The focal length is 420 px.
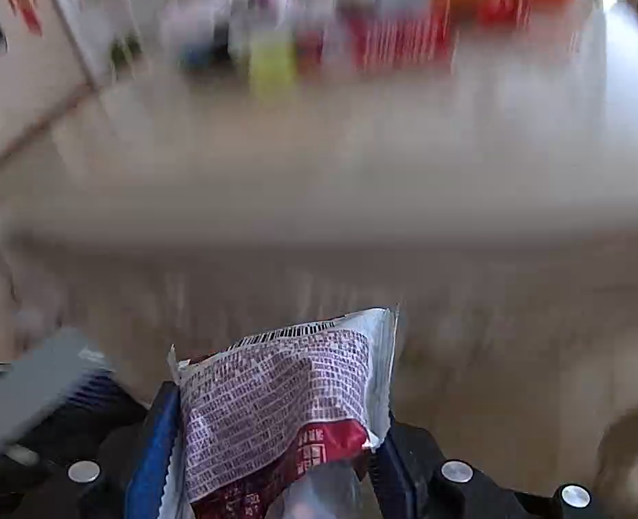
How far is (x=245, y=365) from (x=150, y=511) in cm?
4.5

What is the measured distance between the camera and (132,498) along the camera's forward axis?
0.065 meters

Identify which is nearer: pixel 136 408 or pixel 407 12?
pixel 136 408

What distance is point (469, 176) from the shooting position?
16.3 centimetres

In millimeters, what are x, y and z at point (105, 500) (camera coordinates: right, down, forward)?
(-40, 47, 64)

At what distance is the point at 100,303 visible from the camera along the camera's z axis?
37.1 cm

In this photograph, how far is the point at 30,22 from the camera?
2421 millimetres

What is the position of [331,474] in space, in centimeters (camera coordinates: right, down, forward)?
(0.4, 5.0, 8.9)

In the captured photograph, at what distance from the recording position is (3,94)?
236.7 centimetres

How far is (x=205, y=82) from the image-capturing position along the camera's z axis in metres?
0.349

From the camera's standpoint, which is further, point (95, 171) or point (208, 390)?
point (95, 171)

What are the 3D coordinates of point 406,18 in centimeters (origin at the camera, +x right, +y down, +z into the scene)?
(6.7, -17.4, 26.5)

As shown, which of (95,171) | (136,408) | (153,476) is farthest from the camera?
(95,171)

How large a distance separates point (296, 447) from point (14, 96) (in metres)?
3.581

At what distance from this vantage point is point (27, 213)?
0.263 metres

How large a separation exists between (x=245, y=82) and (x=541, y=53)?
0.236m

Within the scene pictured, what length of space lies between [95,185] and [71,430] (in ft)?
0.559

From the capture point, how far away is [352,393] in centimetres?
9.4

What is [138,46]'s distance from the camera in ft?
10.366

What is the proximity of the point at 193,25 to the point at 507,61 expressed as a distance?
0.481 metres

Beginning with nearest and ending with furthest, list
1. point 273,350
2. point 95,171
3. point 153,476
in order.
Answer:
1. point 153,476
2. point 273,350
3. point 95,171

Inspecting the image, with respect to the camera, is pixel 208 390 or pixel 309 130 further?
pixel 309 130

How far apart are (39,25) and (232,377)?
12.614 feet
